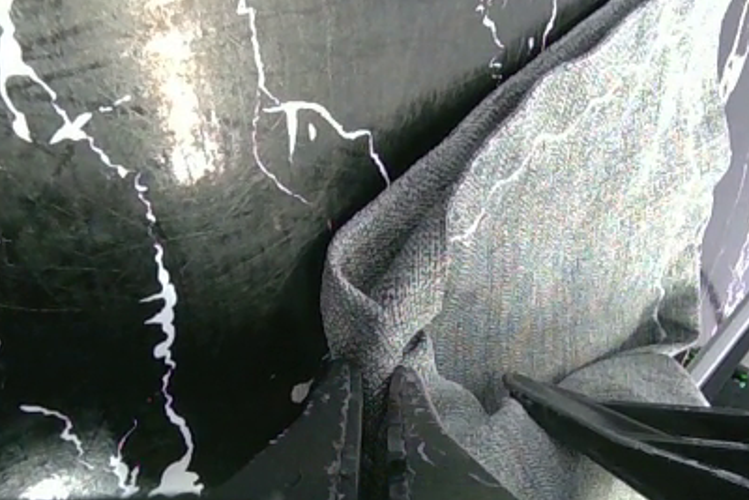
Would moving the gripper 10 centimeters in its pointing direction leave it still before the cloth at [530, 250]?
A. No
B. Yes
A.
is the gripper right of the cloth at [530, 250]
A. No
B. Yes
A.
